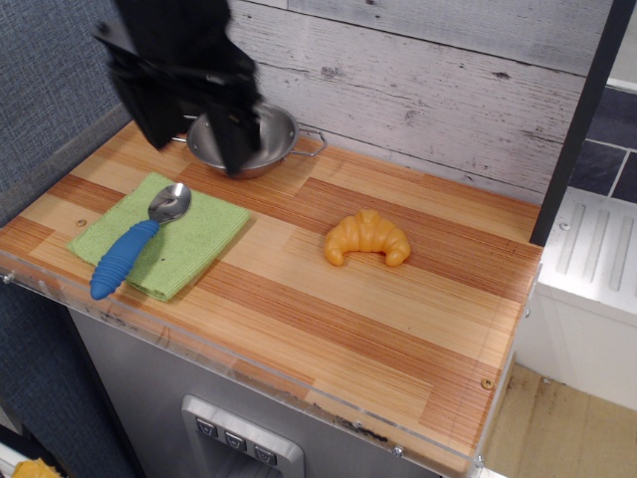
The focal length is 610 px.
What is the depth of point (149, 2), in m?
0.263
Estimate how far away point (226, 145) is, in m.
0.305
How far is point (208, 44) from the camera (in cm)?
29.4
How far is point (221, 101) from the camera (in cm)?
28.7
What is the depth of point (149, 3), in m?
0.263
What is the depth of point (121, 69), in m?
0.318
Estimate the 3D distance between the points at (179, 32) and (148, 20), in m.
0.015
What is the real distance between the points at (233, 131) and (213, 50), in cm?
3.9
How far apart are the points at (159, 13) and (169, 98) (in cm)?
8.2
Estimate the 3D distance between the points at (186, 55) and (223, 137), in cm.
4.2
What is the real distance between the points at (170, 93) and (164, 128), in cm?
3.8
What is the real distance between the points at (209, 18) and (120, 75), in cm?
5.9
